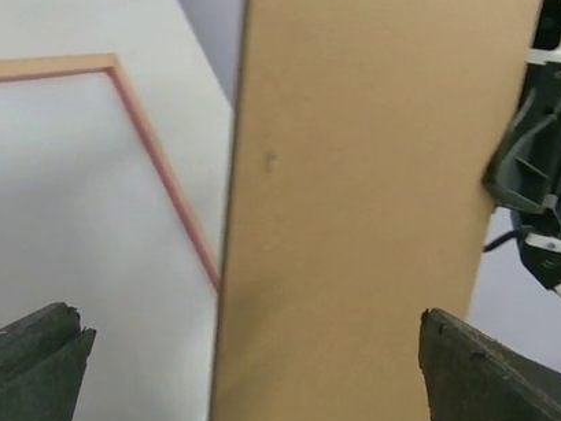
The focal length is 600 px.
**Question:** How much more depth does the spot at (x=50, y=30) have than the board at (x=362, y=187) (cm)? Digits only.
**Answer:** 39.5

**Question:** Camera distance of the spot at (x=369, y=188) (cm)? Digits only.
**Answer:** 22.1

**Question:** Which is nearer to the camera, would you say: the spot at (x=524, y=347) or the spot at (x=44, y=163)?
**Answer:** spot at (x=44, y=163)

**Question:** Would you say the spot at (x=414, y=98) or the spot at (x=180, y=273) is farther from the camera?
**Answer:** spot at (x=180, y=273)

